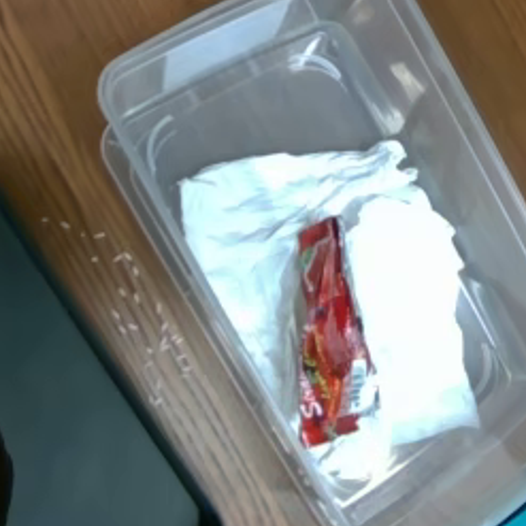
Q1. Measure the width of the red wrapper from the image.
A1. Approximately 3.7 cm.

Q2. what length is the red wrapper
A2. Approximately 13.0 cm.

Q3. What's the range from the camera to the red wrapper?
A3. Approximately 41.0 cm.

